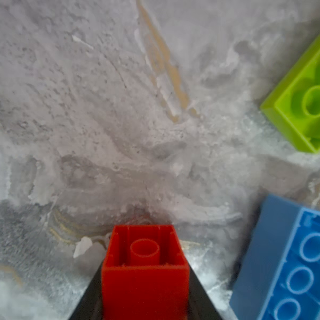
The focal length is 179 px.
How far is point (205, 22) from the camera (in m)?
0.083
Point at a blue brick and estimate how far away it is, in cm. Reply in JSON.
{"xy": [294, 263], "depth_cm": 8.6}
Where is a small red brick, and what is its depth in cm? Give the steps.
Location: (144, 273)
Opposite edges: (101, 272), (189, 272)
Apparent size = 189 - 101 = 88 px
Real size ≈ 3.2 cm
Distance = focal length × real size / apparent size = 179 × 3.2 / 88 = 6.5 cm
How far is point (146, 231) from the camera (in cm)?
8.9
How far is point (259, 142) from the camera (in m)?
0.094
